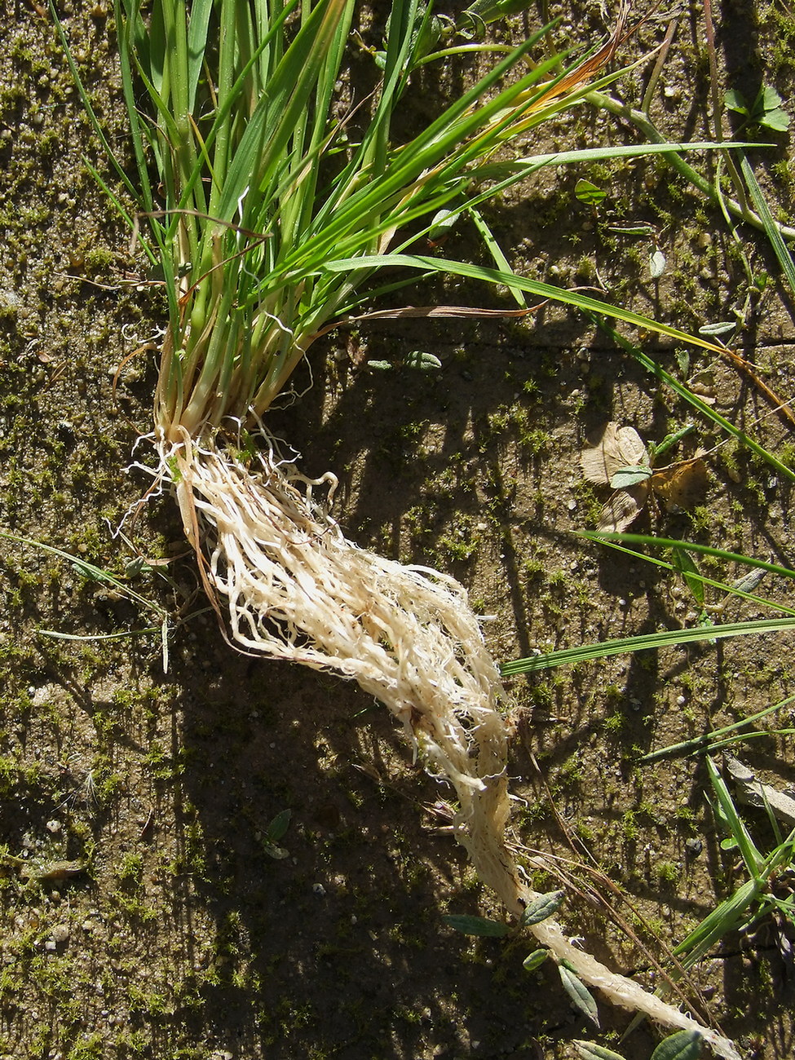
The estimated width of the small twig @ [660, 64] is 2 mm.
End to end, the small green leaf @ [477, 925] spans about 15 mm.
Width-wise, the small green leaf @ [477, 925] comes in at 4 mm.
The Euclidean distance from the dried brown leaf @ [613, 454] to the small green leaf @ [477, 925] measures 113 mm.
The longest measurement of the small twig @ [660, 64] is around 24 mm.
